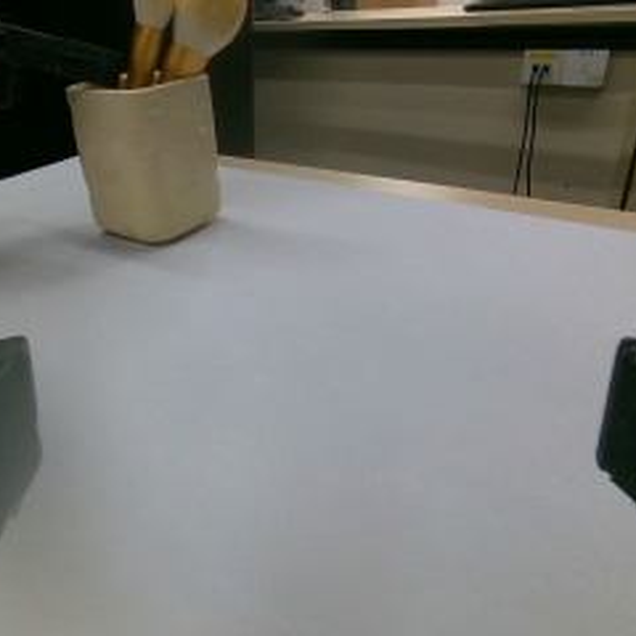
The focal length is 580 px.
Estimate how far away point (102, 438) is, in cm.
24.2
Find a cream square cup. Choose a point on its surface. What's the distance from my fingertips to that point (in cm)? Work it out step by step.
Where the fingertips would meet: at (309, 350), depth ≈ 11.2 cm
Cream square cup: at (147, 139), depth ≈ 38.0 cm
Forward = object depth − fingertip depth = 38.0 − 11.2 = 26.8 cm
Right of the fingertips ≈ -8.6 cm
Down from the fingertips ≈ -12.4 cm
Straight-line distance = √(forward² + right² + down²) = √(26.8² + (-8.6)² + (-12.4)²) = 30.8 cm
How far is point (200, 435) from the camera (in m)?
0.238
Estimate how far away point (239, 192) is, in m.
0.517
